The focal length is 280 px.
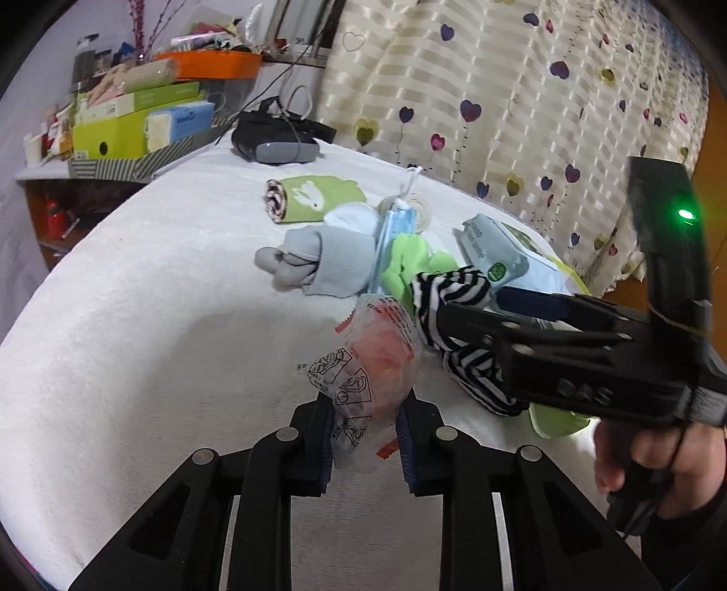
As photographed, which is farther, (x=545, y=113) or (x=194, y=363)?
(x=545, y=113)

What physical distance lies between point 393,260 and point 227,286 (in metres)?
0.124

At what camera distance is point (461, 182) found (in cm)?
72.4

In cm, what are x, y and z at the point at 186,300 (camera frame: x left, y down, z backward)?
(12.7, -0.5, -17.2)

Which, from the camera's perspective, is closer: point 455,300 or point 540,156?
point 455,300

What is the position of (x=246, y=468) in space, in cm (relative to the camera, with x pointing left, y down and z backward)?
(3.2, 4.4, -6.3)

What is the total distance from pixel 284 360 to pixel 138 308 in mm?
116

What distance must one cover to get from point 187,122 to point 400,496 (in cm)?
56.4

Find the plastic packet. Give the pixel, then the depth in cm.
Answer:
(370,377), 9.4 cm

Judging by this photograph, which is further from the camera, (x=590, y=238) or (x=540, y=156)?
(x=590, y=238)

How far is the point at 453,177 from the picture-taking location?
0.739m

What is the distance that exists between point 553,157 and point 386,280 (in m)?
0.804

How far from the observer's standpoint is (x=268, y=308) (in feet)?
0.628

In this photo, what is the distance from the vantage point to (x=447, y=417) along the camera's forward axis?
17.2 centimetres

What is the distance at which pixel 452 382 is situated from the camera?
19.5cm

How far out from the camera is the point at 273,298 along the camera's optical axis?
198mm

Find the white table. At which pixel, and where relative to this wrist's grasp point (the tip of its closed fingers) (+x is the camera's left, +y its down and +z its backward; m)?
[136, 318], offset (0.156, -0.027, -0.016)

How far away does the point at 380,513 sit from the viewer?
118 mm

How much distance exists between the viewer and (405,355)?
10.2 cm
